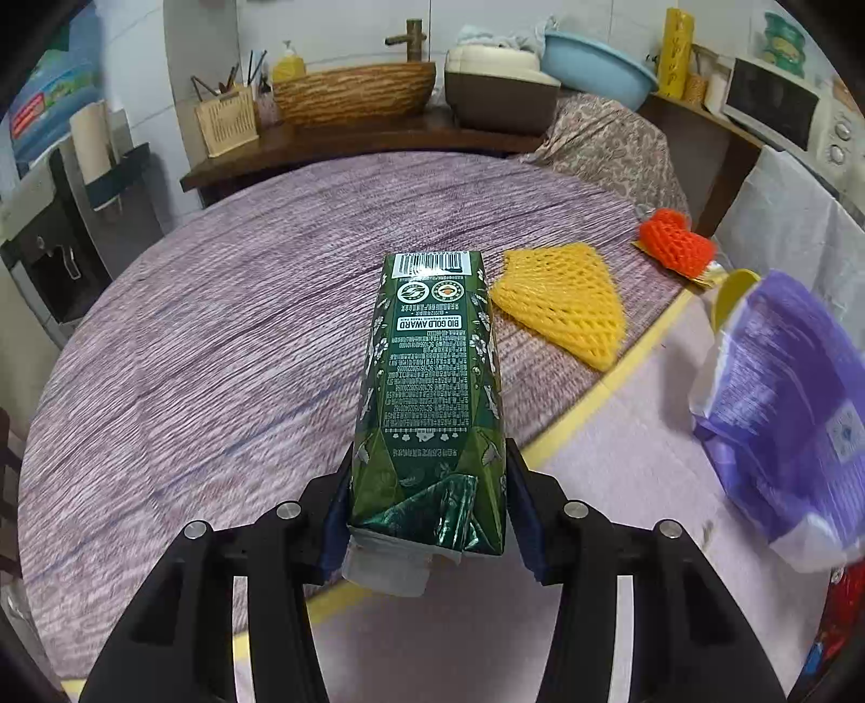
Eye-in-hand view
Prompt: Give a pixel on the green drink carton, and its distance along the optical axis in inches.
Response: column 432, row 390, 4.0 in

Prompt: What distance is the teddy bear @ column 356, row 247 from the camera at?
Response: Not in this picture

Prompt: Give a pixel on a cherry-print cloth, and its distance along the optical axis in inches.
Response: Not visible

